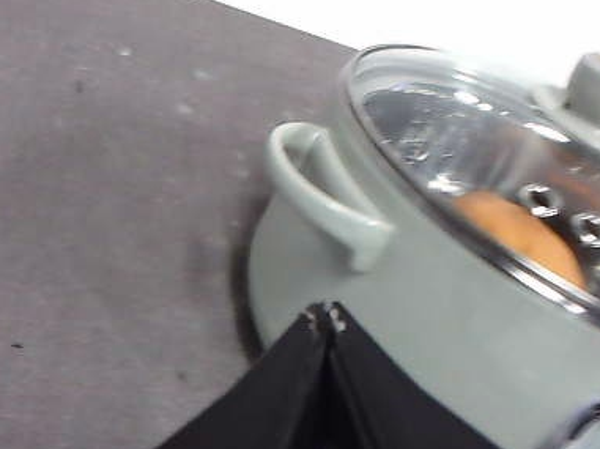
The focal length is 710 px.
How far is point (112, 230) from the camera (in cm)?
39.8
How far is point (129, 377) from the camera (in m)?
0.32
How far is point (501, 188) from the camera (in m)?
0.40
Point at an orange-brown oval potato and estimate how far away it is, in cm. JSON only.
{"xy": [507, 221], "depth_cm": 36.6}
